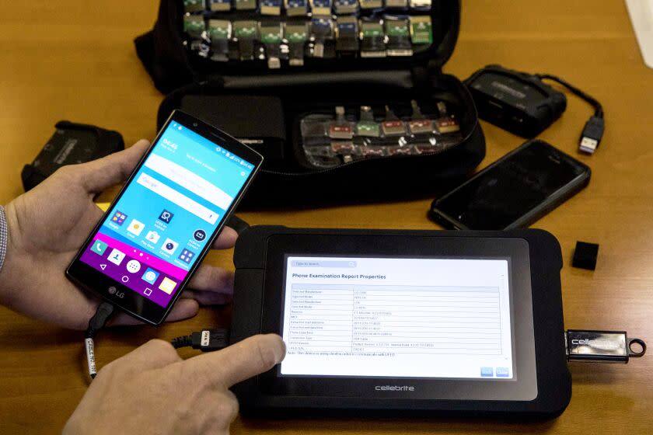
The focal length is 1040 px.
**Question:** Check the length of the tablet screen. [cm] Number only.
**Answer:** 15.3

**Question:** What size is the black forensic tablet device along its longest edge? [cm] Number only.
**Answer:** 22.3

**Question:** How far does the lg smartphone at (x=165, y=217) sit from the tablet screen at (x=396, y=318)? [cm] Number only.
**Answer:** 18.2

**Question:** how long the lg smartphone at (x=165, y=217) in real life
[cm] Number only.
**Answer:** 14.5

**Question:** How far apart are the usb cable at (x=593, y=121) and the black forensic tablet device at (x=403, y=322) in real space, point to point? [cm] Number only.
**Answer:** 27.7

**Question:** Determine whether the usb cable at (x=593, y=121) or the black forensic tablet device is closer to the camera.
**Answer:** black forensic tablet device

